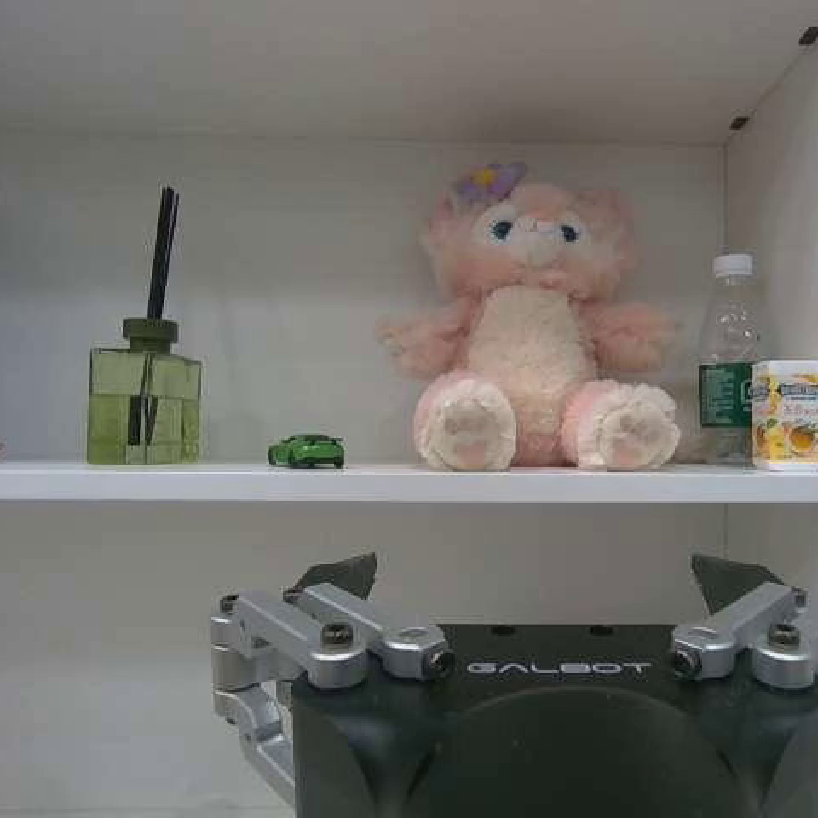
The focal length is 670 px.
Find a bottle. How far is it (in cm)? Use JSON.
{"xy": [733, 333], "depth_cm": 55.9}
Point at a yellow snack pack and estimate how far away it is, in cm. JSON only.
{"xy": [789, 430], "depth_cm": 47.3}
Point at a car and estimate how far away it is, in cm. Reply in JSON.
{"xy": [309, 450], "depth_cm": 47.5}
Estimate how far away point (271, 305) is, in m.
0.668
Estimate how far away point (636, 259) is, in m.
0.680
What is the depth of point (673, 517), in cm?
67.4
